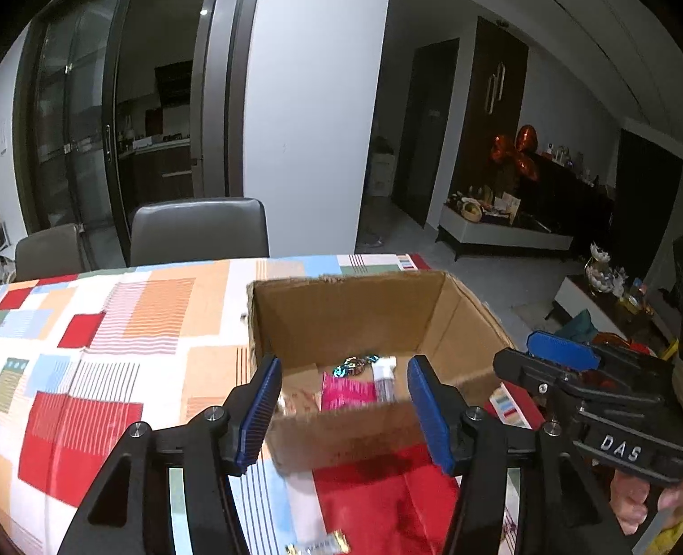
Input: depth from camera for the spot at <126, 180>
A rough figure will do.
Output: 236 centimetres
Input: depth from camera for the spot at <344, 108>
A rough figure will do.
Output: 110 centimetres
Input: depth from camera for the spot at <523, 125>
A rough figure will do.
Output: 200 centimetres
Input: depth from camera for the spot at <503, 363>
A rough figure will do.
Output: 13 centimetres
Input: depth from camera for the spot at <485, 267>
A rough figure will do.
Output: 227 centimetres
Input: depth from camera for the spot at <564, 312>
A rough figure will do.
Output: 151 centimetres
